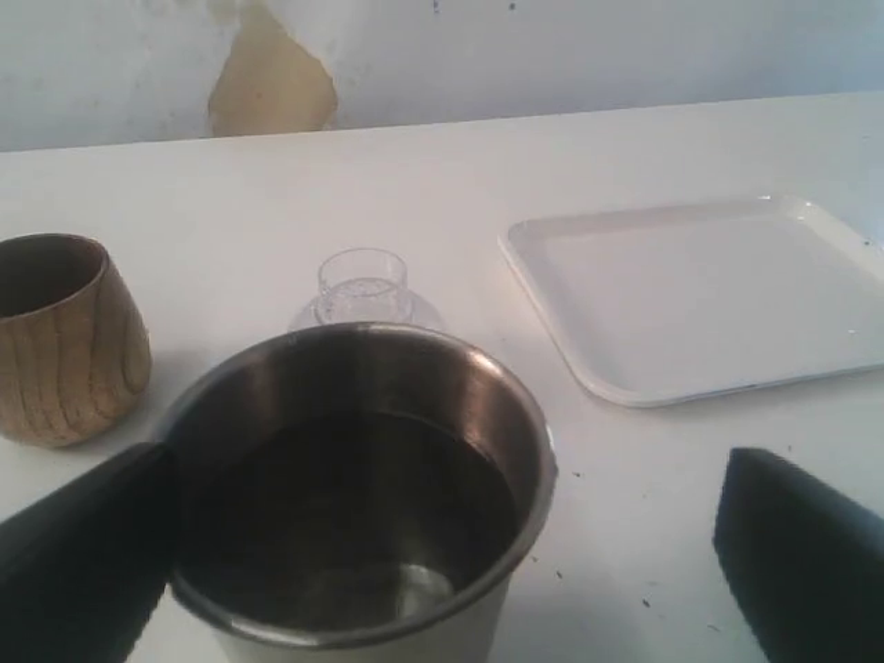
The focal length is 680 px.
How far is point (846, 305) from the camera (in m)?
0.406
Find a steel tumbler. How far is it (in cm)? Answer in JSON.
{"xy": [361, 499], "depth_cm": 19.4}
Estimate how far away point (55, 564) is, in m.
0.084
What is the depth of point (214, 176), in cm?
53.8
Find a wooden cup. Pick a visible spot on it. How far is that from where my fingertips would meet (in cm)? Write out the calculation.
Where the fingertips would meet: at (450, 482), depth ≈ 12.0 cm
Wooden cup: at (62, 339), depth ≈ 27.4 cm
Ahead = object depth − fingertip depth = 27.4 − 12.0 = 15.4 cm
Right of the fingertips ≈ -15.2 cm
Down from the fingertips ≈ -1.7 cm
Distance = √(ahead² + right² + down²) = √(15.4² + (-15.2)² + (-1.7)²) = 21.7 cm
